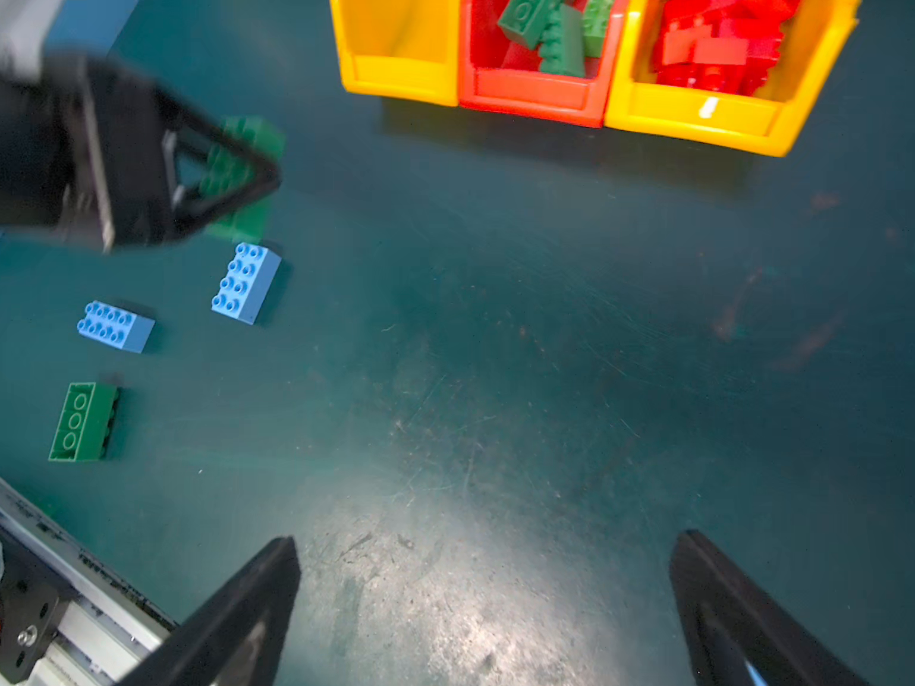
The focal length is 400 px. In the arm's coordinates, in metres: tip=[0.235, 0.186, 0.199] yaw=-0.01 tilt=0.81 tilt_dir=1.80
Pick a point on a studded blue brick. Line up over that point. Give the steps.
Studded blue brick: at (247, 280)
Where the gripper would land: (532, 501)
Error right in the image ≈ -0.238 m
Error up in the image ≈ 0.170 m
Image right, in the arm's axes = (cos(yaw), sin(yaw)) = (cos(-0.01), sin(-0.01)) = (1.000, -0.010)
Image up, in the arm's axes = (-sin(yaw), cos(yaw)) = (0.010, 1.000)
Move = error right · image right + error up · image up = -0.238 · (1.000, -0.010) + 0.170 · (0.010, 1.000) = (-0.236, 0.172) m
Goal = tip + move = (0.235, 0.186) + (-0.236, 0.172) = (-0.001, 0.358) m
Length of the move = √((-0.236)² + 0.172²) = 0.292 m
Lined up before the move (within 0.02 m)? 0.292 ≥ 0.02, so no
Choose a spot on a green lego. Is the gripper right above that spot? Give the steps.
Green lego: at (88, 407)
Where the gripper would land: (532, 501)
Error right in the image ≈ -0.388 m
Error up in the image ≈ 0.071 m
Image right, in the arm's axes = (cos(yaw), sin(yaw)) = (cos(-0.01), sin(-0.01)) = (1.000, -0.010)
Image up, in the arm's axes = (-sin(yaw), cos(yaw)) = (0.010, 1.000)
Move = error right · image right + error up · image up = -0.388 · (1.000, -0.010) + 0.071 · (0.010, 1.000) = (-0.387, 0.075) m
Goal = tip + move = (0.235, 0.186) + (-0.387, 0.075) = (-0.152, 0.261) m
Length of the move = √((-0.387)² + 0.075²) = 0.394 m
Lined up (within 0.02 m)? 0.394 ≥ 0.02, so no
